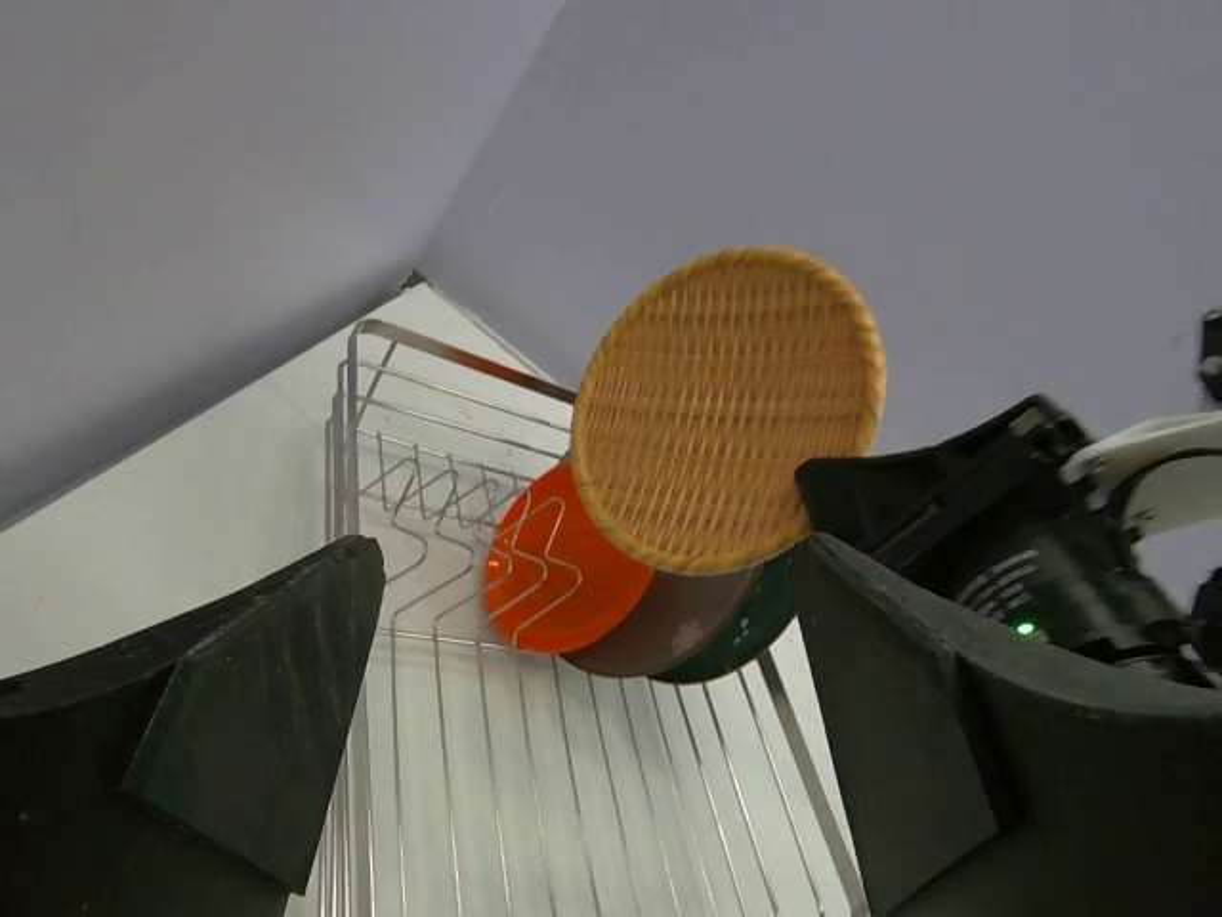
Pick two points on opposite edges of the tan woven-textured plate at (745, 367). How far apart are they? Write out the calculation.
Physical size ≈ 17.3 cm
Opposite edges: (621, 546), (832, 267)
Size in the image = √((832 - 621)² + (546 - 267)²) = 350 px
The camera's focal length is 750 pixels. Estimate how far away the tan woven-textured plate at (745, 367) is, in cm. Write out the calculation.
Distance from the camera = focal length × physical size / size in the image = 750 × 17.3 / 350 = 37.1 cm
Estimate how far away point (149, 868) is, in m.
0.08
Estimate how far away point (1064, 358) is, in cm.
67.8
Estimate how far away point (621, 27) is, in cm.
64.3
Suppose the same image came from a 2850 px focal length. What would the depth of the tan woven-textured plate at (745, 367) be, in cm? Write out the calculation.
Distance from the camera = focal length × physical size / size in the image = 2850 × 17.3 / 350 = 140.9 cm
